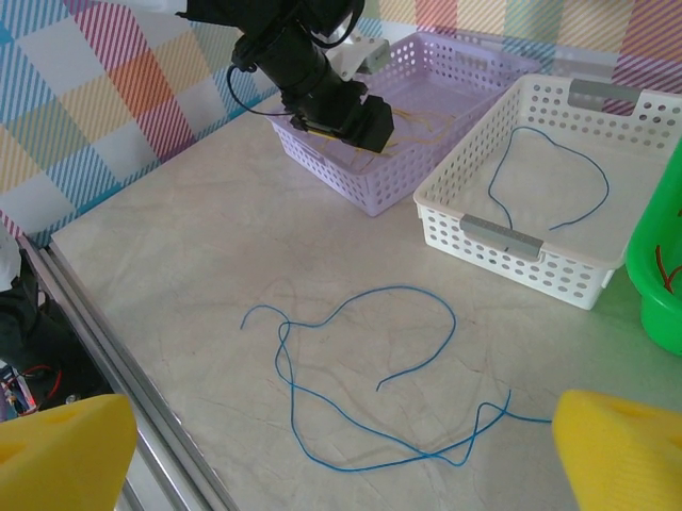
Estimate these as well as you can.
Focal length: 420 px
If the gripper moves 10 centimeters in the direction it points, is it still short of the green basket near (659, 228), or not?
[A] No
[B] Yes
B

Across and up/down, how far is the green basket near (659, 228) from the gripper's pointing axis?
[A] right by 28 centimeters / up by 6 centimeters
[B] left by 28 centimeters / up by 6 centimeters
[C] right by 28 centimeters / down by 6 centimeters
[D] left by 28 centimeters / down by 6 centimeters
C

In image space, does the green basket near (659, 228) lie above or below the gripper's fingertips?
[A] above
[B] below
A

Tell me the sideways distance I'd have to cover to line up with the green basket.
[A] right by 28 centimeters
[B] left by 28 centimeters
A

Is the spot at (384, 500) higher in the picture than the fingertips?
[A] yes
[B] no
B

